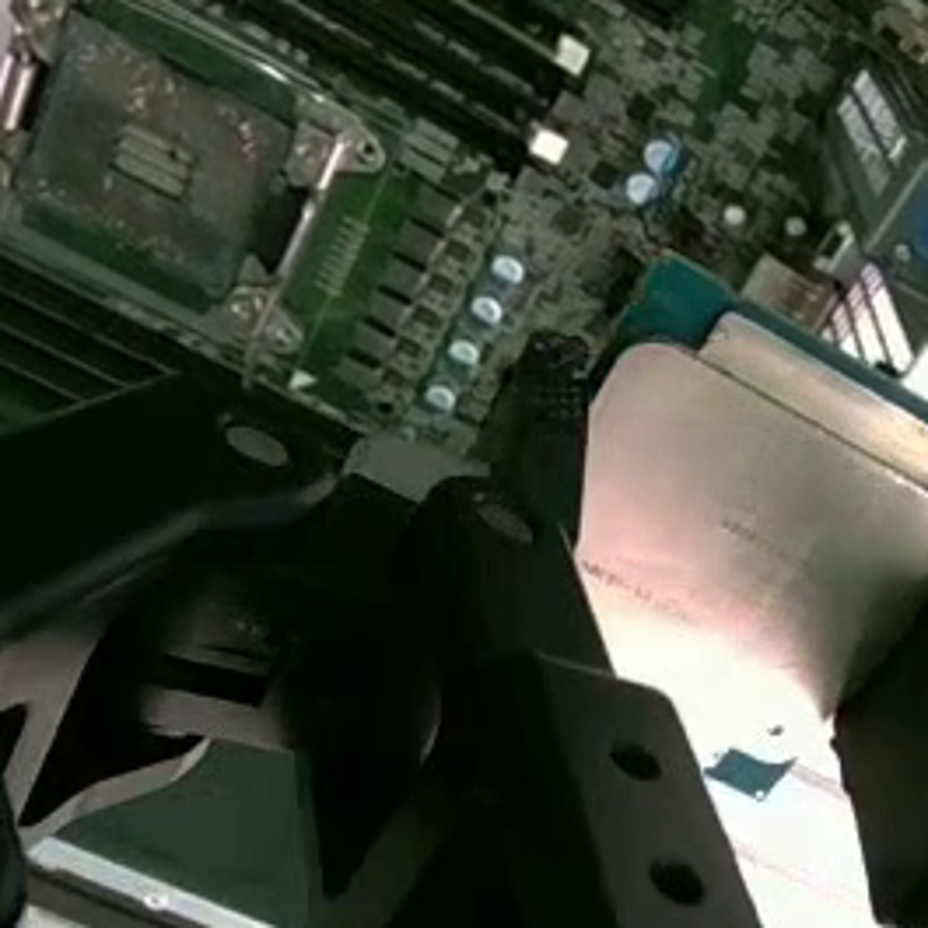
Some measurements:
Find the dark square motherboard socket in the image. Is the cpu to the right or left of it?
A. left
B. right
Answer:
B
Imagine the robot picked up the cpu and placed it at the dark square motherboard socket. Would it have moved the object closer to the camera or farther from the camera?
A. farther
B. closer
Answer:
A
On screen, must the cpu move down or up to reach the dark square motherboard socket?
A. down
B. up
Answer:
B
